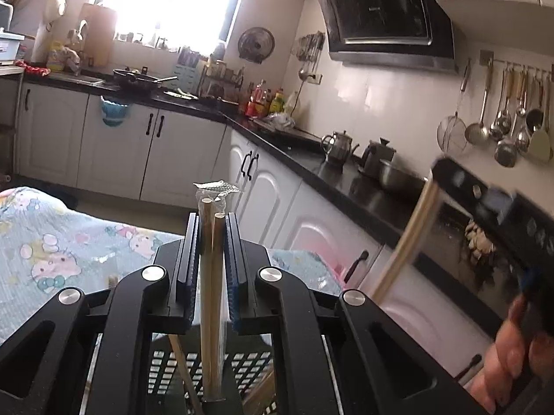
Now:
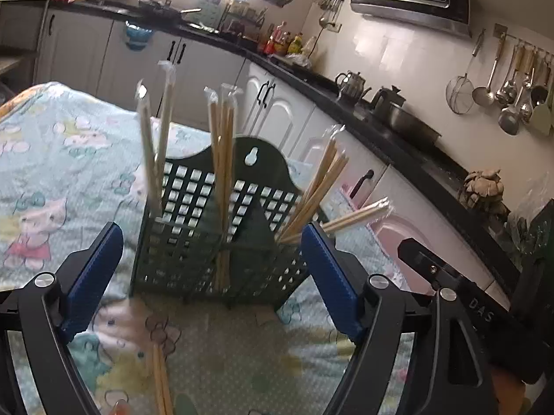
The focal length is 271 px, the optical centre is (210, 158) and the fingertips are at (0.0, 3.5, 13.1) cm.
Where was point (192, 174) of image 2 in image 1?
[155, 354]
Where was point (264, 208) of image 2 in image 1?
[236, 371]
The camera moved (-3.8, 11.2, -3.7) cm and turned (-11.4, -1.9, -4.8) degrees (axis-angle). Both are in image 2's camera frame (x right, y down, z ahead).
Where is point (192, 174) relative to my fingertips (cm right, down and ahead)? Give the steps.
Match in image 1: (155, 354)
Lens distortion: too large to triangulate
Depth by eye ≈ 26.7 cm
Right of the camera = (x − centre x) × depth ÷ focal length = (192 − 210) × 26.7 ÷ 271 = -1.8 cm
Down from the camera = (y − centre y) × depth ÷ focal length = (174 − 158) × 26.7 ÷ 271 = 1.6 cm
From the fingertips = (right, down, depth) − fingertips = (-1.8, 1.6, 26.7) − (0.0, 3.5, 13.1) = (-1.8, -1.9, 13.6) cm
Would the fingertips close on that exact spot? no
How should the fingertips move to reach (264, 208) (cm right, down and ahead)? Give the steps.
Match in image 1: (236, 371)
Lens distortion: too large to triangulate
Depth by eye ≈ 28.7 cm
Right of the camera ≈ 5.9 cm
Down from the camera ≈ 5.4 cm
From the fingertips = (right, down, depth) − fingertips = (5.9, 5.4, 28.7) − (0.0, 3.5, 13.1) = (5.9, 1.9, 15.6) cm
Would the fingertips close on that exact spot? no
